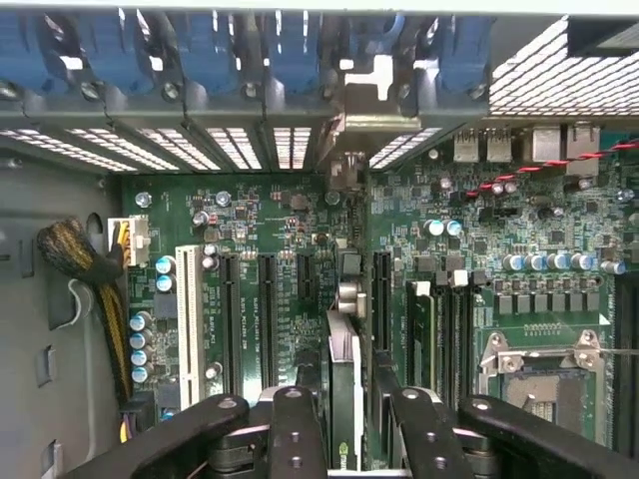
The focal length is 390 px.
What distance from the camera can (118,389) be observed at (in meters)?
0.204

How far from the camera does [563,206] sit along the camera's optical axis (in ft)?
0.731

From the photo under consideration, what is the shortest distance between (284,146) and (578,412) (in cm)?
22.8

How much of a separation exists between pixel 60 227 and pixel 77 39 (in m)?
0.077

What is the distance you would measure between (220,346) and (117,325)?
52 mm

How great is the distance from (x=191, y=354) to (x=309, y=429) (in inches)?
5.14

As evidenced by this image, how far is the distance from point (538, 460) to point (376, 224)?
147 mm

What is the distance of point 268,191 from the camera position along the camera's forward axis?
0.211m

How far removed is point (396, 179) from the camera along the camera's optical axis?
216 millimetres

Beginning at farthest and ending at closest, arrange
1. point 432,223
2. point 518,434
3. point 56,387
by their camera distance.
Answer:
1. point 432,223
2. point 56,387
3. point 518,434

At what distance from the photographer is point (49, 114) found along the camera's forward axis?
0.328 ft

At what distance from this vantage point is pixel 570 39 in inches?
3.41

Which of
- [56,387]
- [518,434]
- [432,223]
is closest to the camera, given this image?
[518,434]

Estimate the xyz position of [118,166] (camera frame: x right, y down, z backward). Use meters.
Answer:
(-0.091, -0.036, -0.177)

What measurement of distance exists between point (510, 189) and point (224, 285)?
0.160 m

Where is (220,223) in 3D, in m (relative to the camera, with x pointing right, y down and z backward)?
(-0.052, -0.011, -0.210)

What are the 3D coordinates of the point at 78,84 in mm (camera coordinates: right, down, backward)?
(-60, -40, -98)

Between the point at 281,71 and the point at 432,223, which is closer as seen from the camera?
the point at 281,71

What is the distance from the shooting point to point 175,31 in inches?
3.29

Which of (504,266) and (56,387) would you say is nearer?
(56,387)

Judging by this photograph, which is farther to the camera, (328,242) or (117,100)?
(328,242)

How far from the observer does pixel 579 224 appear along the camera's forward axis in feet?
0.734

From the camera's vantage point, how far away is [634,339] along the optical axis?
0.742 ft
